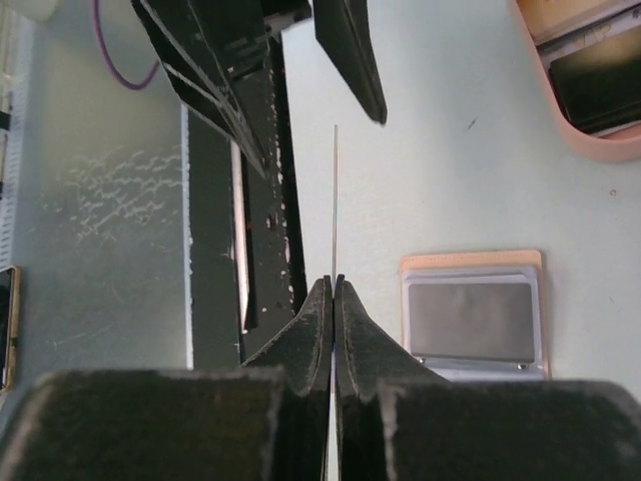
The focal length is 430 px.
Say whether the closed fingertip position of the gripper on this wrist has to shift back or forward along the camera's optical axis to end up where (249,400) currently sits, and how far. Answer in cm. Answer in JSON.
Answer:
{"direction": "back", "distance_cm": 11.7}

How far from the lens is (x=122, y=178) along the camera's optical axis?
1.787 ft

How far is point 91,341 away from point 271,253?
26.1cm

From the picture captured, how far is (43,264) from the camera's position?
587 mm

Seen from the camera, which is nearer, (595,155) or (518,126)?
(595,155)

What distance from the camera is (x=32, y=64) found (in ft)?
2.397

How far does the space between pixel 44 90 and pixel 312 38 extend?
0.491m

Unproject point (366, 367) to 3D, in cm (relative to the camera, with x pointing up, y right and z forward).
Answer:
(-2.3, 0.8, 7.8)

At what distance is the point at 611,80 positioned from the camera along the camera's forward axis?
0.948 ft

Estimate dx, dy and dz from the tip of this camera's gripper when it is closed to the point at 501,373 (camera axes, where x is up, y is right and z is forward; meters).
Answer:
(-0.074, 0.119, 0.139)

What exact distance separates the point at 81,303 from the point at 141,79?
0.967 feet

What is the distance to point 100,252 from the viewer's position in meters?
0.535

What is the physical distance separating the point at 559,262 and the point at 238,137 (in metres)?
0.232

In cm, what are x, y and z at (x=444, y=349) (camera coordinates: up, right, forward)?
(-7.8, 8.9, 30.7)

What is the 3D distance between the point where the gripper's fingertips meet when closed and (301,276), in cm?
24.8

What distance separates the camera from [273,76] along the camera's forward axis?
0.464 metres

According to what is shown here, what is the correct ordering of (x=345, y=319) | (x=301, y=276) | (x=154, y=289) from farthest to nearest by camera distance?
(x=154, y=289)
(x=301, y=276)
(x=345, y=319)

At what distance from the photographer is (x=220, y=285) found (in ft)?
1.415

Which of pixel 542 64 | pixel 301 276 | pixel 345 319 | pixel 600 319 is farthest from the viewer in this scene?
pixel 301 276

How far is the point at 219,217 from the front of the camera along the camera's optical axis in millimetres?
450

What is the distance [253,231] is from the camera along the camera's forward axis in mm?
429

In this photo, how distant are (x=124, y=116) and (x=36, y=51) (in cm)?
31.0

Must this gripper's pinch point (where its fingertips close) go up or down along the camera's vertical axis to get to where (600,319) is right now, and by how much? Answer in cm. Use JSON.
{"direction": "down", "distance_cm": 3.5}

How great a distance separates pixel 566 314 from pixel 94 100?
637 mm

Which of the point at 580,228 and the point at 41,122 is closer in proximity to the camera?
the point at 580,228

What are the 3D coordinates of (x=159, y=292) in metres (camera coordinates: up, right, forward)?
(-0.056, -0.173, 0.471)

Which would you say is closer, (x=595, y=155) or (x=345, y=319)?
(x=345, y=319)
